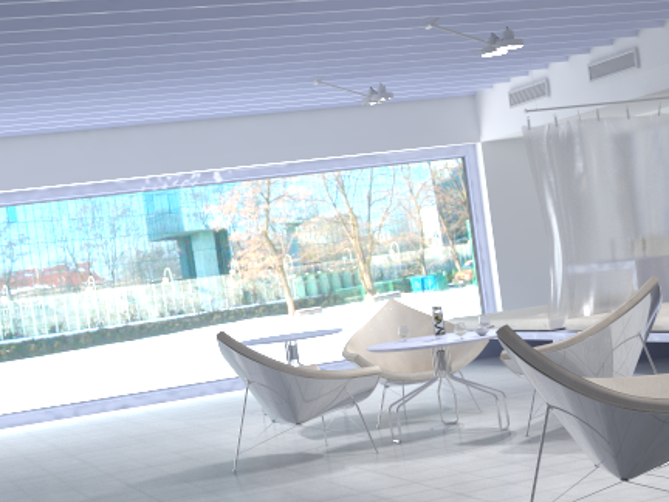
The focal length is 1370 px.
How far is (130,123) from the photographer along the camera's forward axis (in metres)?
12.1

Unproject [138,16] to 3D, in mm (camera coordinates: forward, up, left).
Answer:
(7473, 1261, 1055)

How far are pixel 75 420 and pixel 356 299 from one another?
4027mm

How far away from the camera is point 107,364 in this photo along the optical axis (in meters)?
13.7

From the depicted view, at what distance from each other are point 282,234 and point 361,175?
3.61ft

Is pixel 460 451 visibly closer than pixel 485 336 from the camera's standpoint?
Yes

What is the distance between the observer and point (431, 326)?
896cm

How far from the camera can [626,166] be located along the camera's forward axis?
10497 millimetres

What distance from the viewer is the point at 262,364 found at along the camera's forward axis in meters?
7.15

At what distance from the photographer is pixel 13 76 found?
8.96m

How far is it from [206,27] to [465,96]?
18.5ft

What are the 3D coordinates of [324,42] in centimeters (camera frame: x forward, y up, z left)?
(897, 135, 6)

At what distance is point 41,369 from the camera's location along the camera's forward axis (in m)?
13.5

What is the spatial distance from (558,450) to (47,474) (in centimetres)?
327

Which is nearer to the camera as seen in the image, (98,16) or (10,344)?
(98,16)

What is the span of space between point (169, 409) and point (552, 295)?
11.0 ft

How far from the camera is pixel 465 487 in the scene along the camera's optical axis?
19.4 feet

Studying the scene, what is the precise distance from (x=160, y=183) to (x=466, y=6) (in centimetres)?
452

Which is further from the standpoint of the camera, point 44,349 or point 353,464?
point 44,349

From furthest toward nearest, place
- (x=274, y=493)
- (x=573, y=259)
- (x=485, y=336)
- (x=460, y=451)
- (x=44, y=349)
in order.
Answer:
(x=44, y=349) → (x=573, y=259) → (x=485, y=336) → (x=460, y=451) → (x=274, y=493)

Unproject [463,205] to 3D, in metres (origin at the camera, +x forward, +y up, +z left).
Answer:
(15.14, 0.50, -1.42)

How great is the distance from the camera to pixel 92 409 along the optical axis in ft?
39.3

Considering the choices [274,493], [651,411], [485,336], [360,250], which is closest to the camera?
[651,411]
